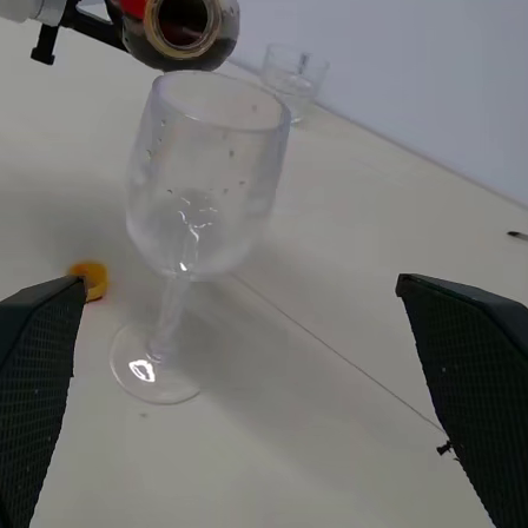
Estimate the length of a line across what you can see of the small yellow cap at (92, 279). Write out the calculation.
Physical size ~ 2.8 cm
Opposite edges: (81, 262), (103, 295)
Size in the image = sqrt((103 - 81)**2 + (295 - 262)**2) = 40 px
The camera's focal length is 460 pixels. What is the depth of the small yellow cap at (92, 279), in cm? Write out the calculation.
Depth = focal length * physical size / size in the image = 460 * 2.8 / 40 = 32.2 cm
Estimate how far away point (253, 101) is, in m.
0.202
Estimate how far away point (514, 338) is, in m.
0.068
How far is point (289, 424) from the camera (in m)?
0.273
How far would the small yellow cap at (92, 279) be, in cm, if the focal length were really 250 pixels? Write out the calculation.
Depth = focal length * physical size / size in the image = 250 * 2.8 / 40 = 17.5 cm
